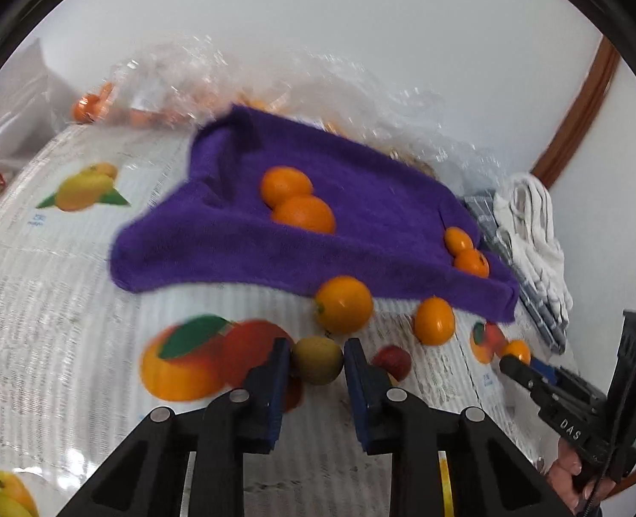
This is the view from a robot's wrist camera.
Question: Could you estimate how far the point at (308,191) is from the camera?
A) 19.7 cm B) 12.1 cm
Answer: A)

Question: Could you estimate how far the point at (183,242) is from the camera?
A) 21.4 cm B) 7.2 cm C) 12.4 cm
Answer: C)

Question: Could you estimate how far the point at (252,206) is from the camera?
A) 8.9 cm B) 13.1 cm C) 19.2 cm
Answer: C)

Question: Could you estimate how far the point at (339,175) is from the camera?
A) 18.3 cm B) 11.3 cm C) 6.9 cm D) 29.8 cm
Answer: D)

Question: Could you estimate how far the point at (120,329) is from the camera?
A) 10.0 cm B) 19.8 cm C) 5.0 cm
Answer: A)

